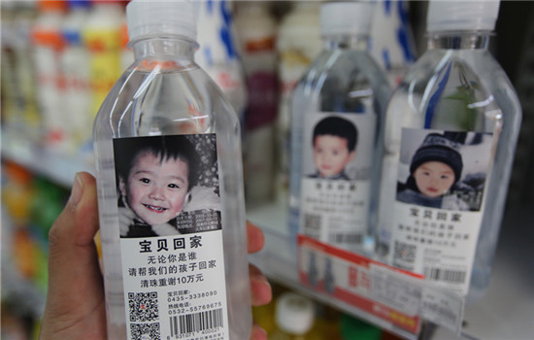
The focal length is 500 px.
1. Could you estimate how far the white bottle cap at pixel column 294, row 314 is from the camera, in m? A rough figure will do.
~0.38 meters
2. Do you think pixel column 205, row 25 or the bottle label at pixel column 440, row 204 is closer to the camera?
the bottle label at pixel column 440, row 204
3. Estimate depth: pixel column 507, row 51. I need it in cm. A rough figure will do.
~39 centimeters
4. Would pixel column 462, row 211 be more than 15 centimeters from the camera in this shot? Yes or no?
yes
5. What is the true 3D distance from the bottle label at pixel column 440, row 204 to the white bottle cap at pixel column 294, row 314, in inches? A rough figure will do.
~6 inches
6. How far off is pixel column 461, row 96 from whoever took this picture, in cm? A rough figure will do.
~27 centimeters
